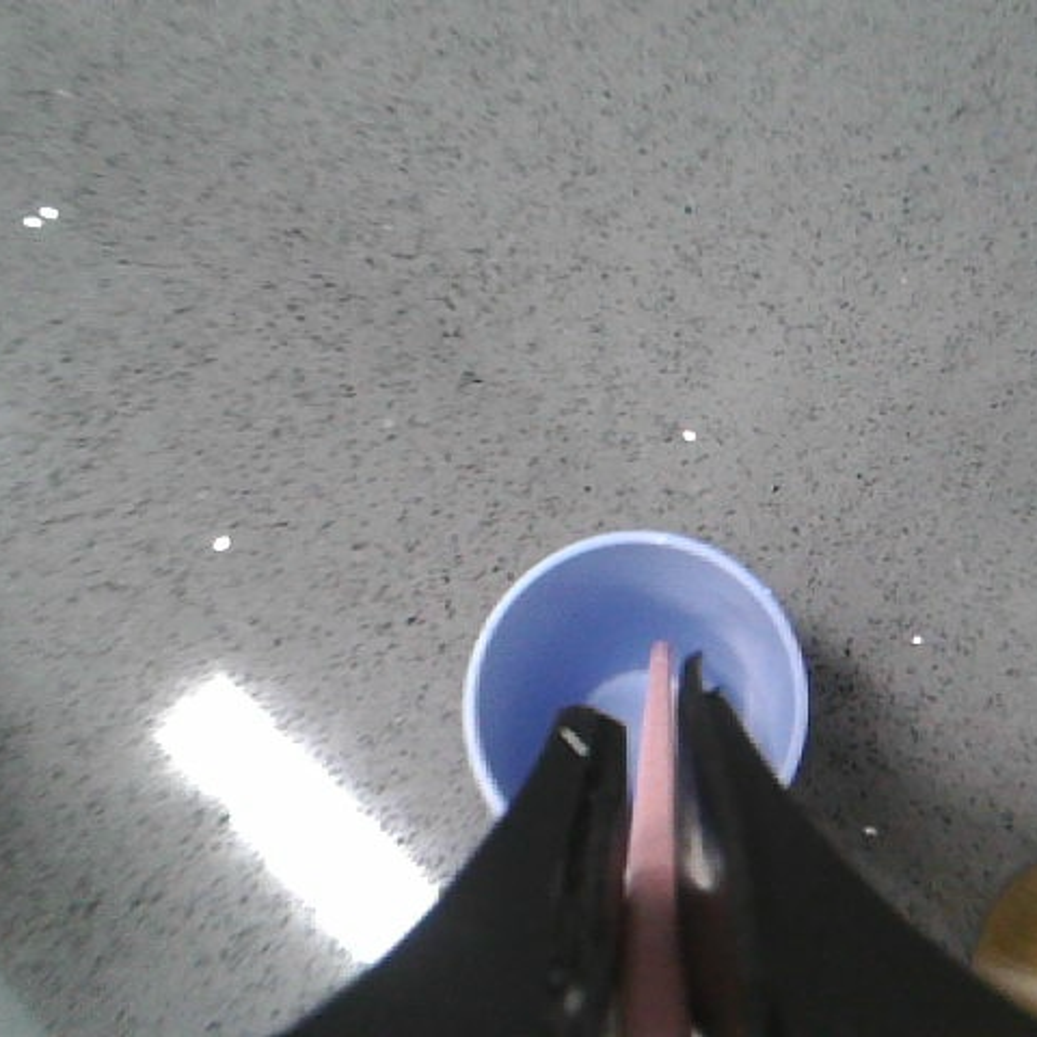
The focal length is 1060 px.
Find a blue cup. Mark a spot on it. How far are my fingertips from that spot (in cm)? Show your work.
Where the fingertips would meet: pixel (653, 785), depth ≈ 11.7 cm
Blue cup: pixel (554, 642), depth ≈ 28.3 cm
Forward = object depth − fingertip depth = 28.3 − 11.7 = 16.6 cm
Right of the fingertips ≈ -2.2 cm
Down from the fingertips ≈ 0.8 cm
Straight-line distance = √(forward² + right² + down²) = √(16.6² + (-2.2)² + 0.8²) = 16.8 cm
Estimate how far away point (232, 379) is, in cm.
39.1
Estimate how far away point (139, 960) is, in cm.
32.3
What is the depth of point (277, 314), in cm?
40.0
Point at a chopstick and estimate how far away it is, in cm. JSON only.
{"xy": [653, 819], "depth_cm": 9.7}
